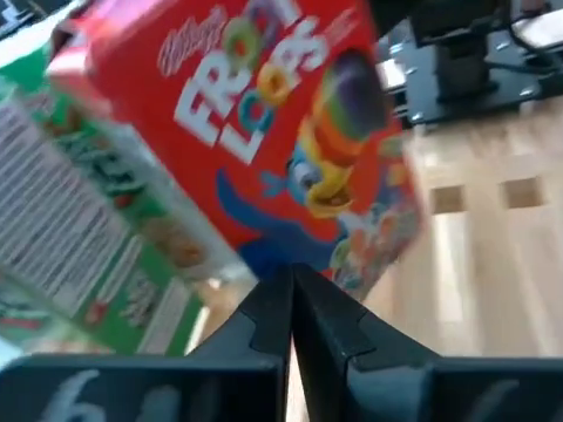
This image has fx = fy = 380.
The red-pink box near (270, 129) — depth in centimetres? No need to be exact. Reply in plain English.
The camera sees the red-pink box near (270, 129) at a depth of 10cm.
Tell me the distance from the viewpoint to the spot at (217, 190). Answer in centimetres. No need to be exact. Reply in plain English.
The distance from the camera to the spot at (217, 190) is 9cm.
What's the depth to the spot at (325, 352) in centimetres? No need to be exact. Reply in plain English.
The spot at (325, 352) appears at a camera distance of 7cm.
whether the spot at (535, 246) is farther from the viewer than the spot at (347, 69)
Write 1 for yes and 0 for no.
1
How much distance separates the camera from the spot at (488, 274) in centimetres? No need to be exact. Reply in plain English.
In this image, the depth of the spot at (488, 274) is roughly 14cm.
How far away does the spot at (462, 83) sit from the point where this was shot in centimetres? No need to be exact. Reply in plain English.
The distance from the camera to the spot at (462, 83) is 43cm.
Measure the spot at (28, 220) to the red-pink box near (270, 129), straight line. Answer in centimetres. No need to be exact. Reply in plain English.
From the spot at (28, 220) to the red-pink box near (270, 129) it is 7cm.
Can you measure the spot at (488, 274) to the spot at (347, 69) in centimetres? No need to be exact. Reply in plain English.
A straight line from the spot at (488, 274) to the spot at (347, 69) would be 9cm long.
